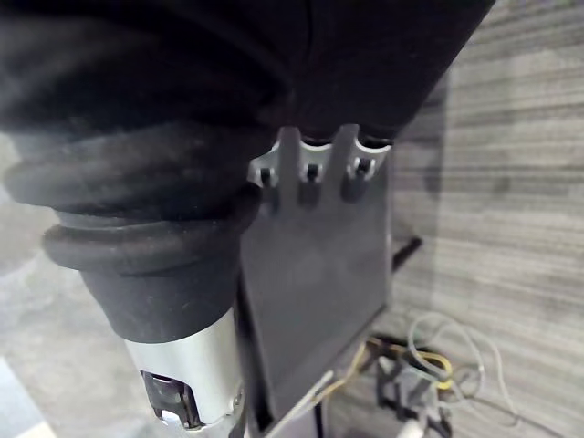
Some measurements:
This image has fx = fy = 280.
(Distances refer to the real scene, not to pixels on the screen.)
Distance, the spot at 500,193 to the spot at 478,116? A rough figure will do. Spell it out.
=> sixteen centimetres
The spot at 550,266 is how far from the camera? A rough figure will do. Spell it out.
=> fifty-two centimetres
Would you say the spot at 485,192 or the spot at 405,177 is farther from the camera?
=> the spot at 405,177
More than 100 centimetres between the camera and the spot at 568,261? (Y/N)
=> N
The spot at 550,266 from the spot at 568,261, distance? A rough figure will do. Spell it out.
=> three centimetres
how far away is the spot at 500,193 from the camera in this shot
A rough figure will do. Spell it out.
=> fifty-four centimetres
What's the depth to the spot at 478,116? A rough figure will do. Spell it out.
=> fifty-two centimetres
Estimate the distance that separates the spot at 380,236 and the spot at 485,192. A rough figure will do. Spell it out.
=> twenty-eight centimetres
